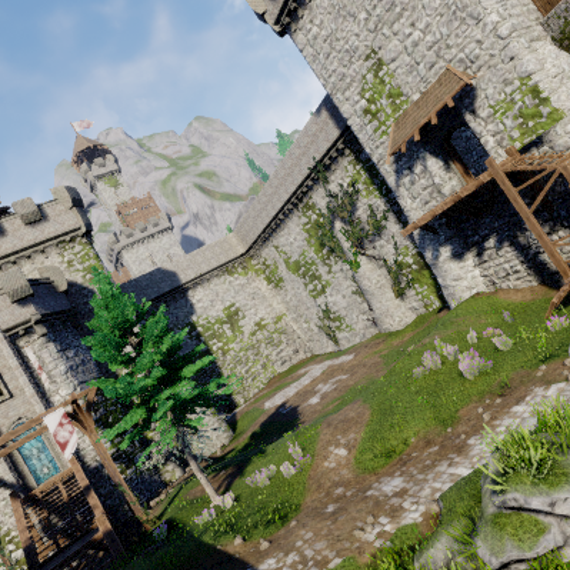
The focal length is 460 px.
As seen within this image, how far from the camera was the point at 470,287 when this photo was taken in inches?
964

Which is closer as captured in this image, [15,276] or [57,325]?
[15,276]

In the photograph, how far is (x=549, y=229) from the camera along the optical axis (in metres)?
19.9

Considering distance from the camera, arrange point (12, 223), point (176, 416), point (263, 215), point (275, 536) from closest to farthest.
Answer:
point (275, 536)
point (176, 416)
point (12, 223)
point (263, 215)

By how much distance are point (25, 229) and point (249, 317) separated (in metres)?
22.1

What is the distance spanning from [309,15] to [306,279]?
2303 cm

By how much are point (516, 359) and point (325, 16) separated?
20059 mm

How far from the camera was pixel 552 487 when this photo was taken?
287 inches

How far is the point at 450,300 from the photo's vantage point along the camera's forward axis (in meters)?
25.8

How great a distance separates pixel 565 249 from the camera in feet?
63.7

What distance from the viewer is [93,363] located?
3168 cm

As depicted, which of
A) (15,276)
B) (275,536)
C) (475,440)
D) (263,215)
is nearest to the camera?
(475,440)

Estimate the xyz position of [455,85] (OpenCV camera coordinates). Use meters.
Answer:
(7.52, -8.82, 20.02)

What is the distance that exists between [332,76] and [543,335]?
1810 cm

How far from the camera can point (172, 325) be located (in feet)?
146

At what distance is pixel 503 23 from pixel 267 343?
3495 cm

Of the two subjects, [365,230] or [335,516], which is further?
[365,230]

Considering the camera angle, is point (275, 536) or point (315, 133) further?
point (315, 133)

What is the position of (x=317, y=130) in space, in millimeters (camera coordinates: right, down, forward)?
(2373, -10979, 32448)

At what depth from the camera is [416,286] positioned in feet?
106

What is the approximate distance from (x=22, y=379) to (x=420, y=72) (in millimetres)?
27948

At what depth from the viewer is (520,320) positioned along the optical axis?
64.6 ft

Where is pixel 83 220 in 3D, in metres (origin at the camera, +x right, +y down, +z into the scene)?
(-15.52, -4.97, 35.53)
